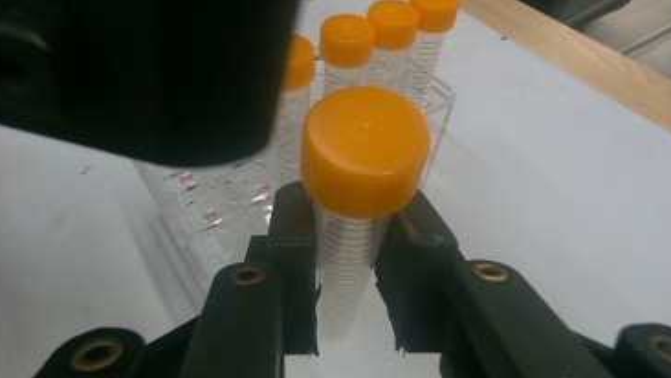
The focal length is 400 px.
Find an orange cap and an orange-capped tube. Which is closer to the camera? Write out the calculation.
Orange cap: at (345, 30), depth ≈ 14.8 cm
Orange-capped tube: at (367, 136), depth ≈ 6.1 cm
Compare the depths: 6.1 < 14.8
Answer: orange-capped tube
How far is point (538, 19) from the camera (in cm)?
41.7
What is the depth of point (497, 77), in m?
0.33
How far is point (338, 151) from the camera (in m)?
0.06
